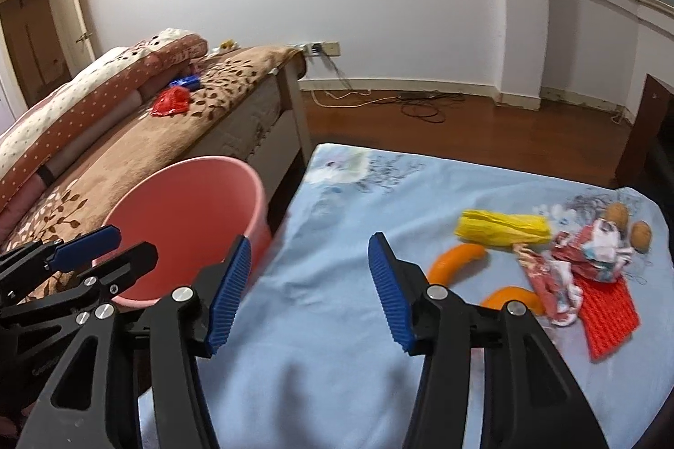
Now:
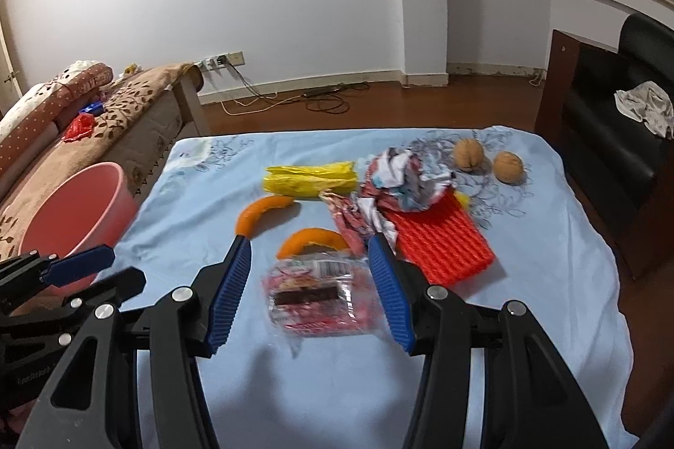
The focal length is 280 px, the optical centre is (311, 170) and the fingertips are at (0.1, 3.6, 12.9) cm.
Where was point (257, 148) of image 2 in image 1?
[430, 175]
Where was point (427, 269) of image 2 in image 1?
[597, 336]
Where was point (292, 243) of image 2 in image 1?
[499, 302]
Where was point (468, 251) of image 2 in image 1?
[623, 321]
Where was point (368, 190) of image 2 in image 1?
[566, 254]
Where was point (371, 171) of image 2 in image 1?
[582, 240]
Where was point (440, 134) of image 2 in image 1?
[596, 193]
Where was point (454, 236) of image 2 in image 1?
[618, 306]
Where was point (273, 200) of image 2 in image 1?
[471, 249]
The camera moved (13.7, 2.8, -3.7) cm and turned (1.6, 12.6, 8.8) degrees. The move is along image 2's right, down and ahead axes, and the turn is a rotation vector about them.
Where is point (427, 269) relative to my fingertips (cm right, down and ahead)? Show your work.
In image 1: (597, 336)
Lens distortion: too large to triangulate
Depth ≈ 17.3 cm
Right of the camera ≈ 8.0 cm
Down from the camera ≈ 6.8 cm
Offset = (right, down, depth) - fingertips = (8.0, 6.8, 17.3) - (0.1, 3.6, 12.9) = (7.9, 3.2, 4.4) cm
Would the fingertips close on that exact spot? no
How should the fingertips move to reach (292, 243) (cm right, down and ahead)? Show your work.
In image 1: (499, 302)
Lens distortion: too large to triangulate
Depth ≈ 22.4 cm
Right of the camera ≈ -1.6 cm
Down from the camera ≈ 6.0 cm
Offset = (right, down, depth) - fingertips = (-1.6, 6.0, 22.4) - (0.1, 3.6, 12.9) = (-1.7, 2.4, 9.5) cm
Would the fingertips close on that exact spot? no
